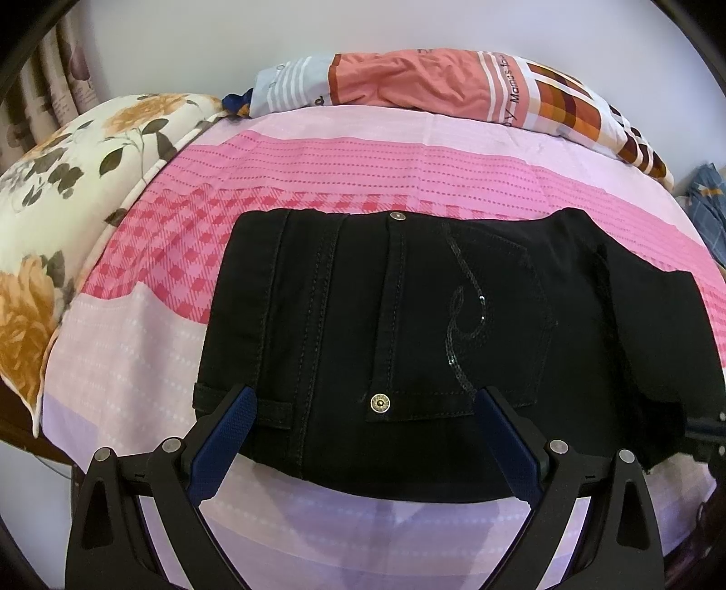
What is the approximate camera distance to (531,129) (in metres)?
0.38

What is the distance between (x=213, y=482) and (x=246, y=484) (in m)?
0.08

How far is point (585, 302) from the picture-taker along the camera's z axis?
17.0 centimetres

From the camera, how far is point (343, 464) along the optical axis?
0.385 ft

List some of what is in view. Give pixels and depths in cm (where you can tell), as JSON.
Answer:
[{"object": "patterned bolster", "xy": [435, 86], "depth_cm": 35.5}, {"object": "floral pillow", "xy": [59, 218]}, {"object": "brass button", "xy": [380, 401], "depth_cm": 13.3}]

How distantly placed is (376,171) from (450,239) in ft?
0.54

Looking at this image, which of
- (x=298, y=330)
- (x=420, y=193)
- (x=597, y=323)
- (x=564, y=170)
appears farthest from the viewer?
(x=564, y=170)

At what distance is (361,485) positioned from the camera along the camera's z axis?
0.380ft

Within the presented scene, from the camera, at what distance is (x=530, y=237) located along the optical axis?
189mm

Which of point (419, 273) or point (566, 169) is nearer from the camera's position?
point (419, 273)

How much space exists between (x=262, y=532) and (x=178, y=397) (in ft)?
0.35

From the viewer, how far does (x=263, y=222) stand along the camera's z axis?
6.38 inches

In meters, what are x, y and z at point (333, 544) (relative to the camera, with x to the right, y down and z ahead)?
(-0.016, 0.127, 0.108)

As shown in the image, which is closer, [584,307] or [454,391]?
[454,391]

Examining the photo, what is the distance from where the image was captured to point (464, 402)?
0.446 ft

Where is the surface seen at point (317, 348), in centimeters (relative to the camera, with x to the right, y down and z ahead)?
(-2.3, 2.1, 13.7)

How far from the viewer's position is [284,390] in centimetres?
12.5

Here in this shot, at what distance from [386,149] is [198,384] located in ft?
1.07
